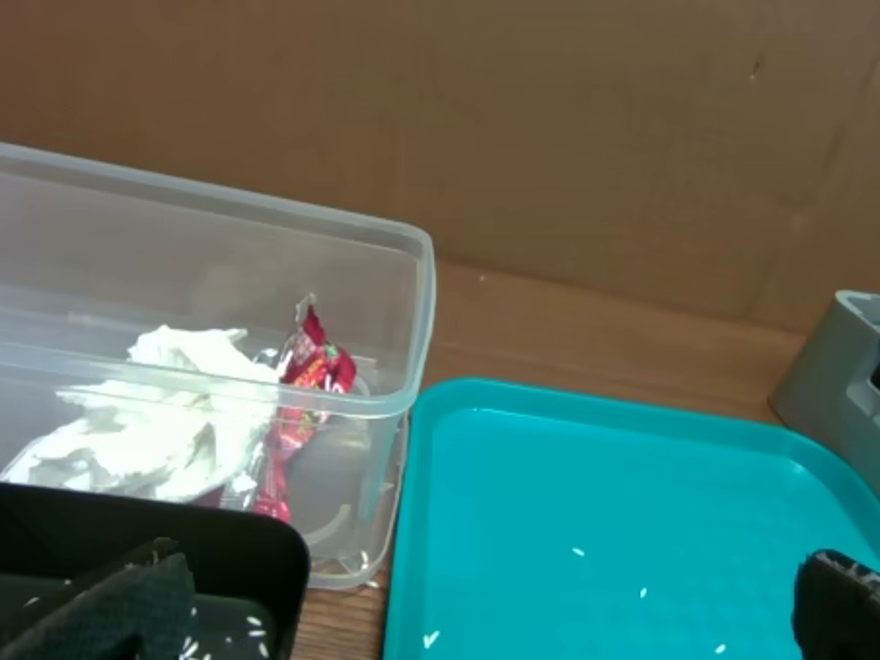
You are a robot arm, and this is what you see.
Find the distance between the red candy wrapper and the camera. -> 36.0 cm
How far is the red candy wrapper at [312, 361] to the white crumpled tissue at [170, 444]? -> 9.7 cm
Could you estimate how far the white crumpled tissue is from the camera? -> 27.9 cm
